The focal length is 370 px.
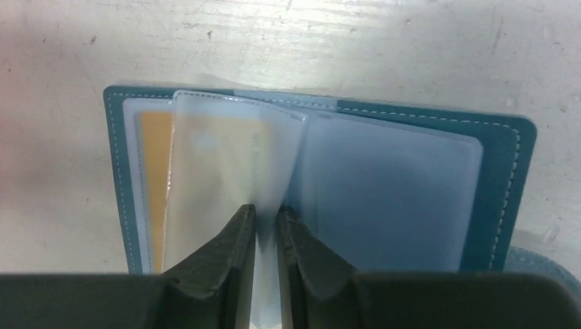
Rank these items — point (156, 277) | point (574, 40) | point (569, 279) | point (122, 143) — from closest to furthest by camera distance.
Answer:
1. point (156, 277)
2. point (574, 40)
3. point (569, 279)
4. point (122, 143)

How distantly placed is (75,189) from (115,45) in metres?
0.078

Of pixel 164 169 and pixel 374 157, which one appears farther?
pixel 164 169

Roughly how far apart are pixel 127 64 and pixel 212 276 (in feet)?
0.372

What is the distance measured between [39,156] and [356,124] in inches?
6.24

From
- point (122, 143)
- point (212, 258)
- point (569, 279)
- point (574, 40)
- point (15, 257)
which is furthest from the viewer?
point (15, 257)

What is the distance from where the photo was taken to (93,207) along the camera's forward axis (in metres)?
0.180

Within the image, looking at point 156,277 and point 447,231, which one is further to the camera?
point 447,231

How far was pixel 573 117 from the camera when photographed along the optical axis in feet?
0.396

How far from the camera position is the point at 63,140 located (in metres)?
0.172

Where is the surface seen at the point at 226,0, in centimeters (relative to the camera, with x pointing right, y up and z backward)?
(-2.4, 6.1, -13.5)

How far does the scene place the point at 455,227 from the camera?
0.447ft

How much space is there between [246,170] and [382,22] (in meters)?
0.074

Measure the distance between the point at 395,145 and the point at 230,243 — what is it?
6.9cm

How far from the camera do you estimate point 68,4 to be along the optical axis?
150mm

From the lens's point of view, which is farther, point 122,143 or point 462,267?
point 122,143

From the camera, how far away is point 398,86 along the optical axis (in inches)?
5.12

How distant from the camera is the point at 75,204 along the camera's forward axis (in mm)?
182

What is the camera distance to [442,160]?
0.426ft

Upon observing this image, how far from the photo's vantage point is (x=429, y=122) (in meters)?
0.130

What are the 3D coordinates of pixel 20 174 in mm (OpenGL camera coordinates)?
(-143, -5, -186)

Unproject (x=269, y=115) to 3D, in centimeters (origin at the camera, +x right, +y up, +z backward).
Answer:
(-0.8, 1.9, -13.9)

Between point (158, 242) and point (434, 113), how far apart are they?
0.133 m
